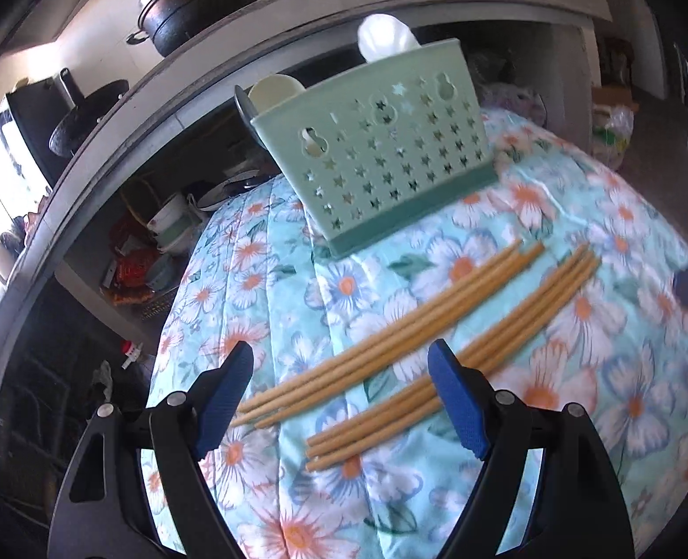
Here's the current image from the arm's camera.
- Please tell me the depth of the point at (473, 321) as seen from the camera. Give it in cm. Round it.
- 15 cm
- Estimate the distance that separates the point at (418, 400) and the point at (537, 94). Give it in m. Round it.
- 0.72 m
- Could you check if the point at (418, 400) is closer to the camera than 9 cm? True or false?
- False
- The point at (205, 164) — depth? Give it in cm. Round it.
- 82 cm
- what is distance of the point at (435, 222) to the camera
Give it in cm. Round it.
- 20 cm
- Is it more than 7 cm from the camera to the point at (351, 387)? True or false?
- True
